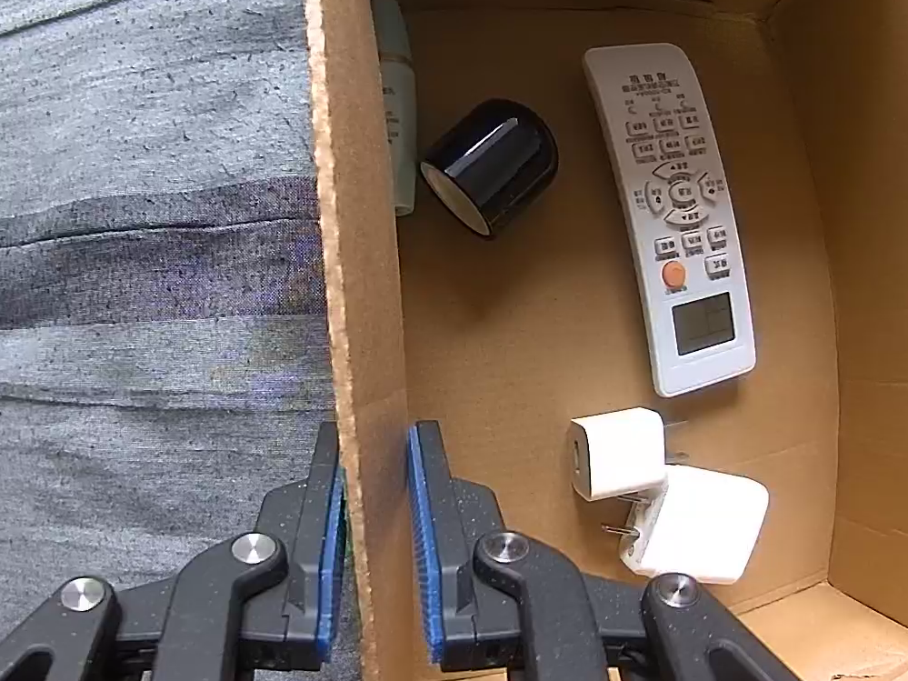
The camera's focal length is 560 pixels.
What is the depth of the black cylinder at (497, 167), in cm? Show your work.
True size ~ 3.6 cm
Edge pixels: (456, 122), (529, 202)
Size in pixels = sqrt((529 - 456)**2 + (202 - 122)**2) = 108 px
Depth = focal length * true size / size in pixels = 560 * 3.6 / 108 = 18.7 cm
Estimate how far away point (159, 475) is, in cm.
20.8
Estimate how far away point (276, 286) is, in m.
0.211
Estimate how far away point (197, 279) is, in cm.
21.4
